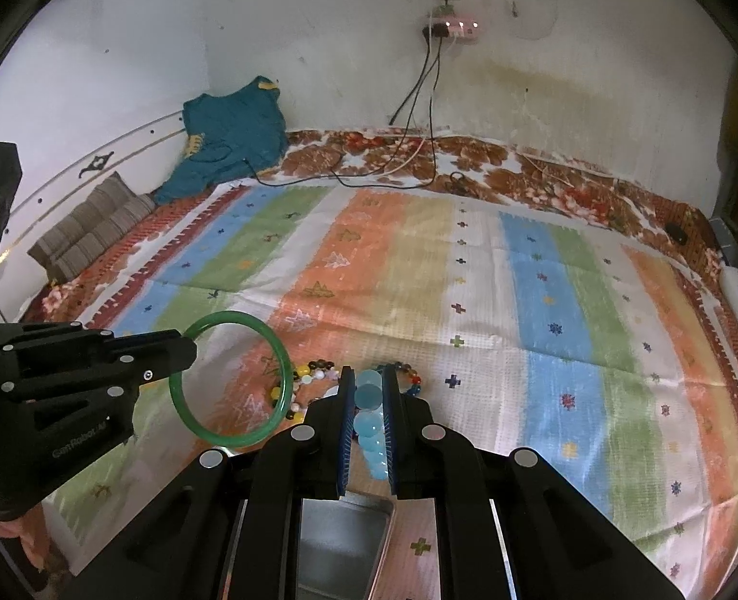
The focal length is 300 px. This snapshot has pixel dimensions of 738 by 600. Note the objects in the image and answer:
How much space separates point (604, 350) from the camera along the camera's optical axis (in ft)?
1.017

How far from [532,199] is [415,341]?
0.566m

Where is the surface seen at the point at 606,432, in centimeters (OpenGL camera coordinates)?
(26.7, -14.7, -22.8)

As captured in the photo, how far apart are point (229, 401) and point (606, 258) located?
702mm

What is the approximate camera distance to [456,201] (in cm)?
61.4

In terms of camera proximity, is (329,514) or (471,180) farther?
(471,180)

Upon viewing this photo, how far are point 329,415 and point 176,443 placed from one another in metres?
0.257

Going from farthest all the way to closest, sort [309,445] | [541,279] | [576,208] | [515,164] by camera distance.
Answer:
[515,164] > [576,208] > [541,279] > [309,445]

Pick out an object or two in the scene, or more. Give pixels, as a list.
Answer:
- multicoloured bracelet [412, 377]
- light blue bead bracelet [366, 401]

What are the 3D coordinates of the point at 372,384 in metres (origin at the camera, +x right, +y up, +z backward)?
(0.001, -0.034, -0.116)

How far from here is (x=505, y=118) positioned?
0.730 meters

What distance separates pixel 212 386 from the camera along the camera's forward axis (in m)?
0.286

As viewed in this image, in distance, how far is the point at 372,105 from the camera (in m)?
0.845

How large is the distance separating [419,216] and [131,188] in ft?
3.043

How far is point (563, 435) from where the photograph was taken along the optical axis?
0.775 feet

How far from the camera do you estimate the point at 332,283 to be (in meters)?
0.418

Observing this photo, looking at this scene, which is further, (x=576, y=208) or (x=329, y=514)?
(x=576, y=208)

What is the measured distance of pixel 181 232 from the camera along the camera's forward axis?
0.557m
